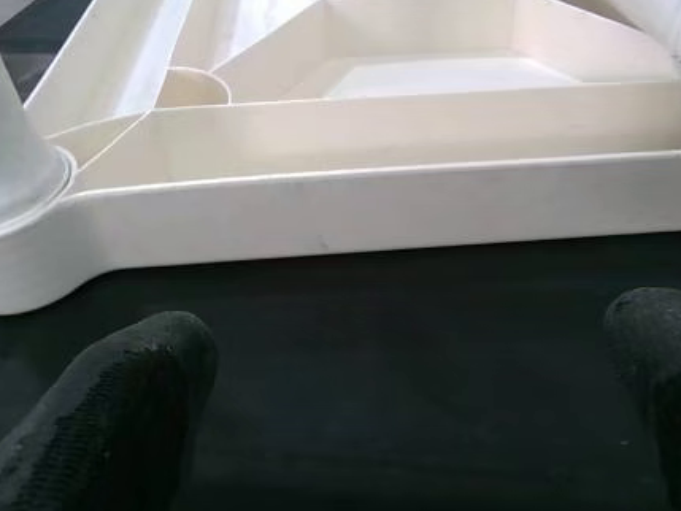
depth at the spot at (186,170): 9.9 inches
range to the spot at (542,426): 7.0 inches
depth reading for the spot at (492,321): 8.0 inches
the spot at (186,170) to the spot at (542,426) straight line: 6.2 inches
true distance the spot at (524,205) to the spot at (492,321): 1.6 inches
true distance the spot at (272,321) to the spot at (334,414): 1.6 inches
